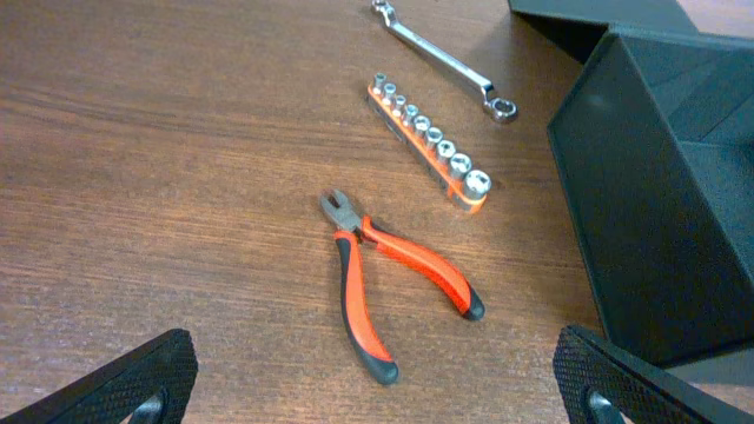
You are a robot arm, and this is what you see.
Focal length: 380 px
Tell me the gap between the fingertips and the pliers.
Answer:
about 4.8 inches
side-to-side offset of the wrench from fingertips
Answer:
right: 3.7 inches
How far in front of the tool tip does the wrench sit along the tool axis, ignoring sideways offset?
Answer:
about 8.8 inches
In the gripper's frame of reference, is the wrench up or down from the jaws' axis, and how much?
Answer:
up: 0.6 inches
